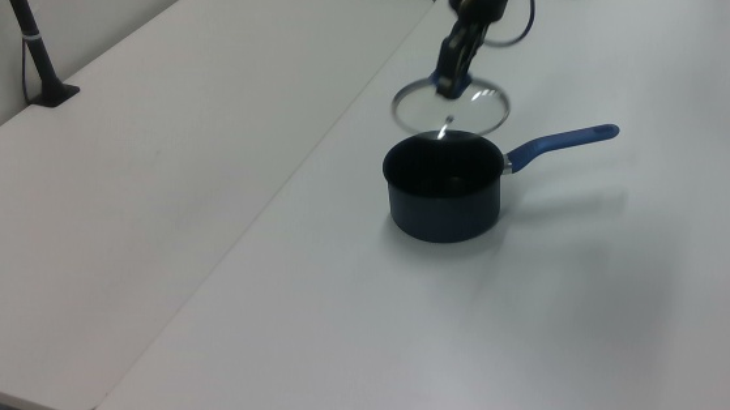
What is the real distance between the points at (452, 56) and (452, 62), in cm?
0.8
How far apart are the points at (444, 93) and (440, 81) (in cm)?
1.8
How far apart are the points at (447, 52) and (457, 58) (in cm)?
1.5
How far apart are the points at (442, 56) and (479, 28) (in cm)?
7.7
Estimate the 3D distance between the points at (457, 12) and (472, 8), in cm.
2.2
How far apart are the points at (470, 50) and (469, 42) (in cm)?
1.0
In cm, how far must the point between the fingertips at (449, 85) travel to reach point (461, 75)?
2.9
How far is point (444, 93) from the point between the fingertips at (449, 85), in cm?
4.3
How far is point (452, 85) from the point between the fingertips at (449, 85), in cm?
4.3
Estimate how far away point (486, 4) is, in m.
0.98
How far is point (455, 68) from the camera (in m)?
1.02
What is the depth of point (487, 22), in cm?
100.2
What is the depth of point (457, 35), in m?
1.01
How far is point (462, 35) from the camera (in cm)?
101.0
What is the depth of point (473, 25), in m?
1.01
